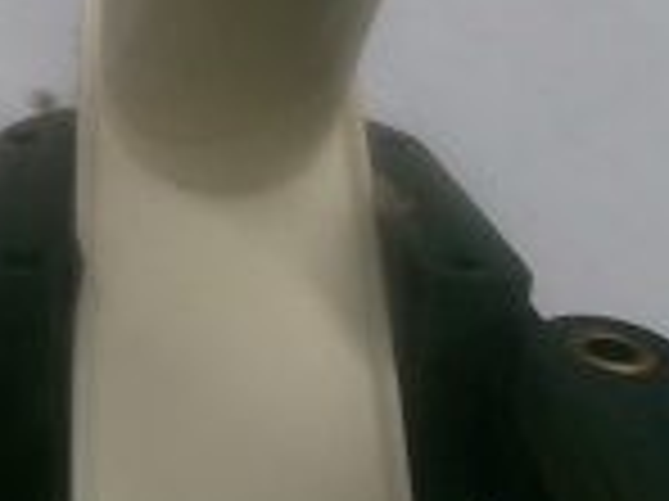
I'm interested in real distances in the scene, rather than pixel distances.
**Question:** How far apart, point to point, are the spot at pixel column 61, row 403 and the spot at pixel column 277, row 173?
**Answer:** Approximately 3.0 cm

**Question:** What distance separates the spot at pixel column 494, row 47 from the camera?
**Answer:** Approximately 28.4 cm

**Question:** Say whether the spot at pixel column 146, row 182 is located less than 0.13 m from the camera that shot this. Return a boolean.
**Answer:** True

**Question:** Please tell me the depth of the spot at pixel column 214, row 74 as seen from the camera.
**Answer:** Approximately 8.7 cm

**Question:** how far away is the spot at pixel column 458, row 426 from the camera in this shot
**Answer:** Approximately 8.7 cm

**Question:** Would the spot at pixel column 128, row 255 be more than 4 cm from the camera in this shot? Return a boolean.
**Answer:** True

